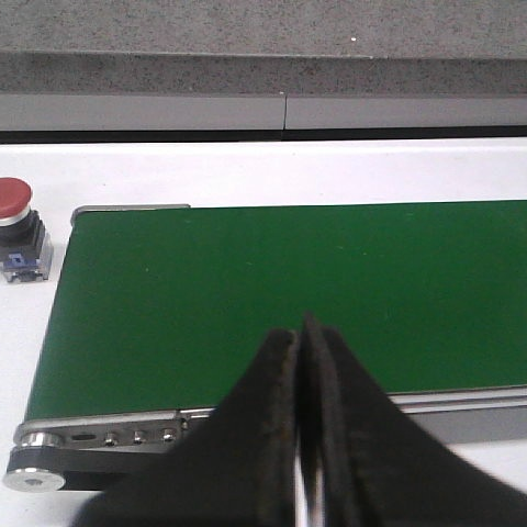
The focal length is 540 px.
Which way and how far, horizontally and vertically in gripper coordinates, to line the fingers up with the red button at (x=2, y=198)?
195 millimeters left; 30 millimeters down
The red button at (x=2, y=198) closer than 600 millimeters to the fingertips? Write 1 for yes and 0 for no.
1
